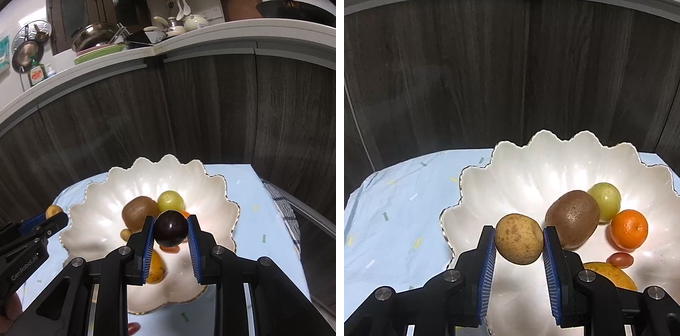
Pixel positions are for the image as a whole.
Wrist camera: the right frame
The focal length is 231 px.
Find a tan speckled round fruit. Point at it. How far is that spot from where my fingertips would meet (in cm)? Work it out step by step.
Where the fingertips would meet: pixel (519, 235), depth ≈ 13.1 cm
Tan speckled round fruit: pixel (519, 244), depth ≈ 10.5 cm
Ahead = object depth − fingertip depth = 10.5 − 13.1 = -2.6 cm
Right of the fingertips ≈ 0.0 cm
Down from the fingertips ≈ -0.2 cm
Straight-line distance = √(ahead² + right² + down²) = √((-2.6)² + 0.0² + (-0.2)²) = 2.6 cm
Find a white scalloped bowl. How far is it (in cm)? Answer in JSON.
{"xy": [664, 182], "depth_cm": 26.1}
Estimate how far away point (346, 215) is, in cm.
25.5
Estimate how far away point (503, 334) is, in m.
0.136
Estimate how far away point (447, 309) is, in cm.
5.9
